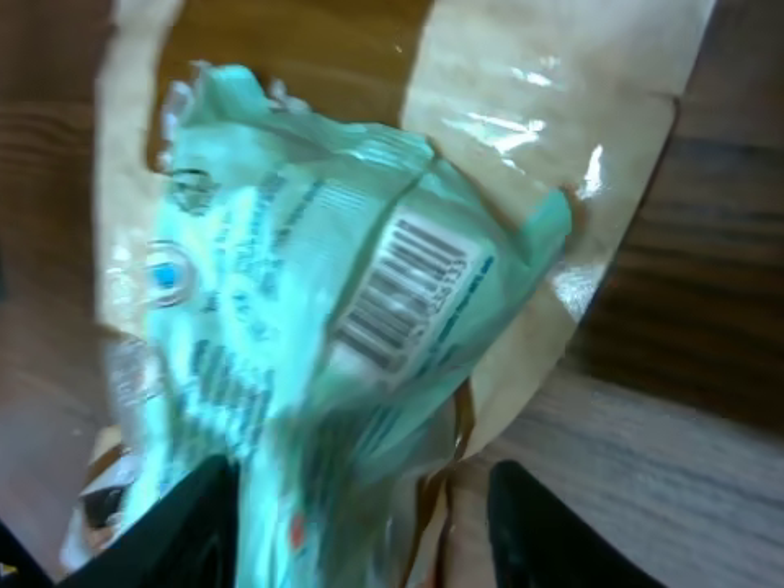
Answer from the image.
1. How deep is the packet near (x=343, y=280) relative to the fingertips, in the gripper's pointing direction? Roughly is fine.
Approximately 1 centimeter
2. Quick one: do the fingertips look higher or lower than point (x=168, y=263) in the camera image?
Lower
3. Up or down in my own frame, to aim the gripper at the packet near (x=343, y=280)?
Up
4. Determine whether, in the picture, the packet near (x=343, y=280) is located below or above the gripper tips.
Above
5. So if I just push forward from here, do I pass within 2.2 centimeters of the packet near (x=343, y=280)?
No
